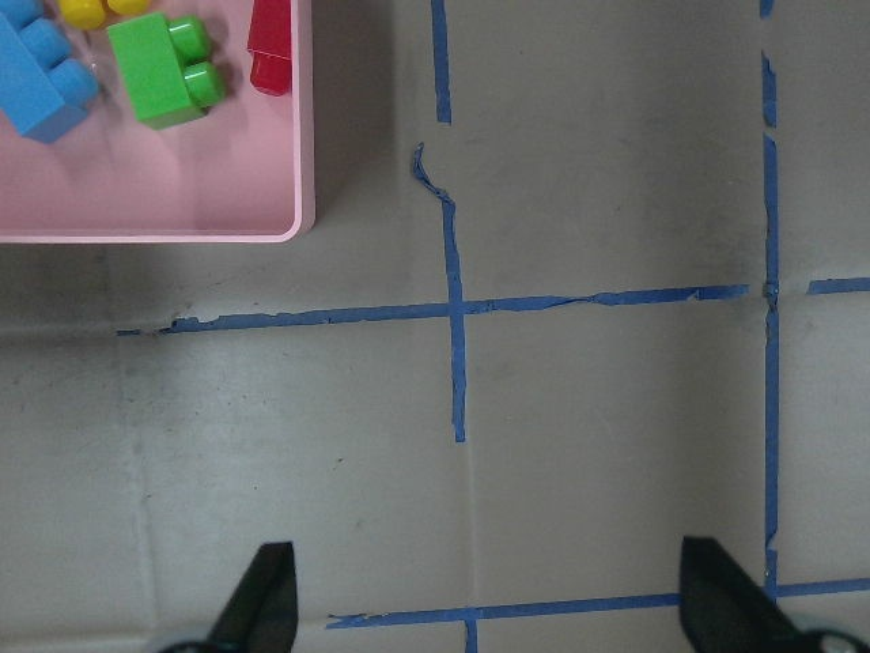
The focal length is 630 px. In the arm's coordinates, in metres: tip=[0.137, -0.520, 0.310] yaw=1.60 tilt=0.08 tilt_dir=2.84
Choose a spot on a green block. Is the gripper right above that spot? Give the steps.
Green block: pixel (170, 82)
Going straight down, the gripper lands at: (445, 388)
Offset right in the picture ≈ -0.178 m
Offset up in the picture ≈ 0.213 m
Picture right, in the arm's axes = (cos(yaw), sin(yaw)) = (cos(1.60), sin(1.60)) = (-0.029, 1.000)
Picture up, in the arm's axes = (-sin(yaw), cos(yaw)) = (-1.000, -0.029)
Move = offset right * picture right + offset up * picture up = -0.178 * (-0.029, 1.000) + 0.213 * (-1.000, -0.029) = (-0.208, -0.184) m
Target = tip + move = (0.137, -0.520) + (-0.208, -0.184) = (-0.071, -0.704) m
Length of the move = sqrt((-0.208)^2 + (-0.184)^2) = 0.278 m
Lined up (within 0.02 m)? 0.278 >= 0.02, so no
